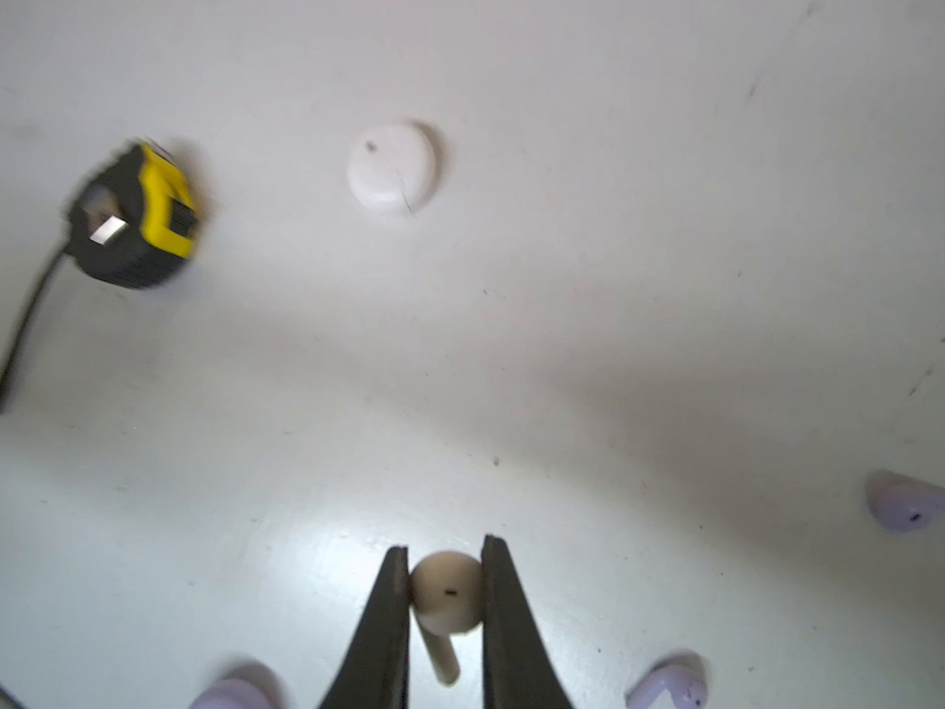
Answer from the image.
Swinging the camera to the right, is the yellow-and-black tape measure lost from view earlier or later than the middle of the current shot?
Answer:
earlier
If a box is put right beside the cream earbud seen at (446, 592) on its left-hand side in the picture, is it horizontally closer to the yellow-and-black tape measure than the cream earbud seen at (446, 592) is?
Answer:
yes
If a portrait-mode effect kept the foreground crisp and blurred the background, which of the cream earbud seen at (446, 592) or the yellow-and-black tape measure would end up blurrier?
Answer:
the yellow-and-black tape measure
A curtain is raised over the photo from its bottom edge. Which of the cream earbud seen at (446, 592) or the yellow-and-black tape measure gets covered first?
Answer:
the cream earbud
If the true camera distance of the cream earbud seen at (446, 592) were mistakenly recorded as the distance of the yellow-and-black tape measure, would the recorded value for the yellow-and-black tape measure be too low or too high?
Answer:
too low
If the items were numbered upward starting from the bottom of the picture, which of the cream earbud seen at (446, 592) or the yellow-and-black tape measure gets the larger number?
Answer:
the yellow-and-black tape measure
